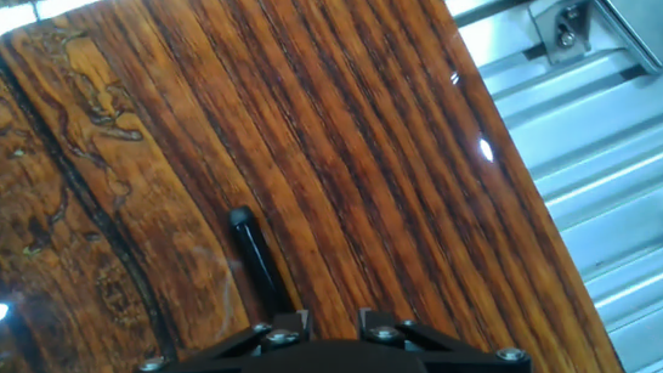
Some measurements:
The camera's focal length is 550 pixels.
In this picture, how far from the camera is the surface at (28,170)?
approx. 0.363 meters
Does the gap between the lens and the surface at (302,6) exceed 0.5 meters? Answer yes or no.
no
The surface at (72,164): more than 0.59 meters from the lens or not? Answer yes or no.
no
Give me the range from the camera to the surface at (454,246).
approx. 0.380 meters
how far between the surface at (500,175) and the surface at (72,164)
approx. 0.289 meters
